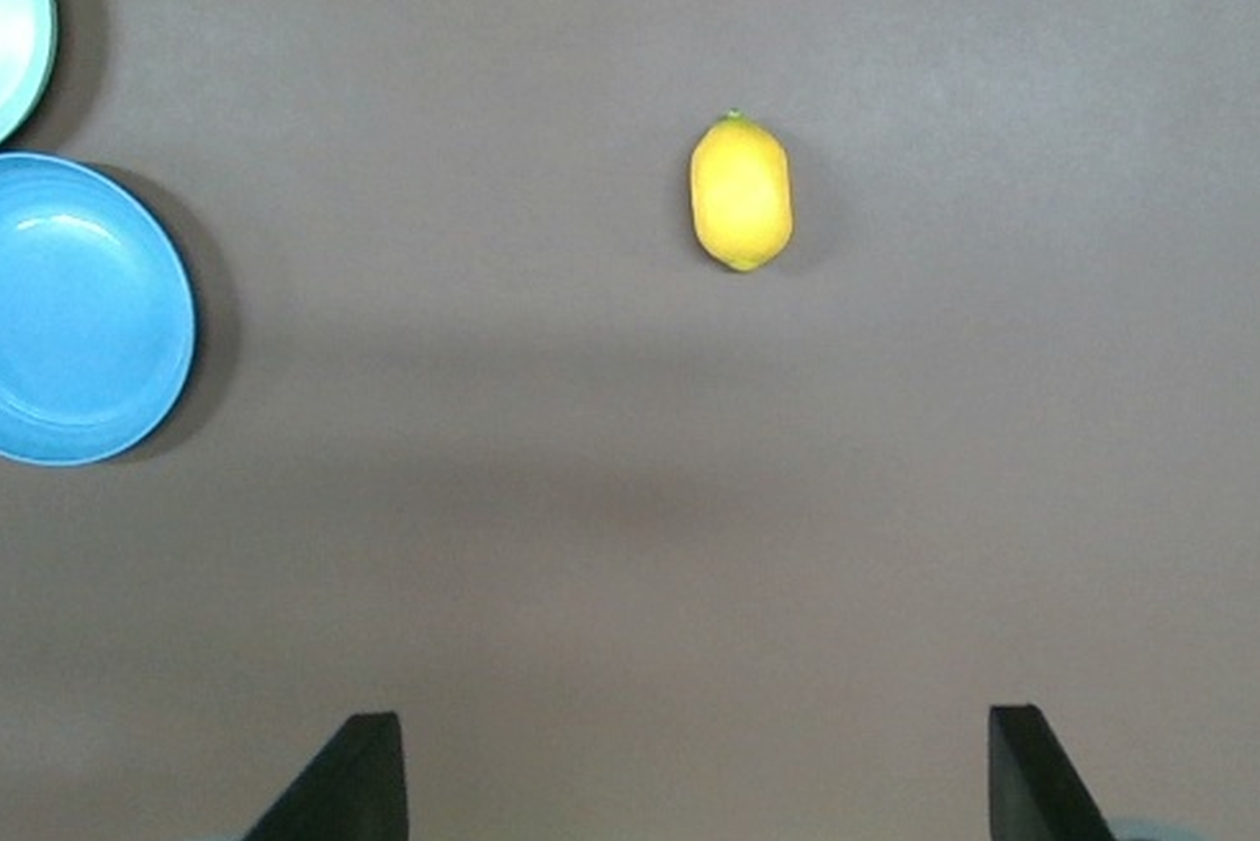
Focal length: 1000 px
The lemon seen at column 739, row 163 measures 0.054 metres across.
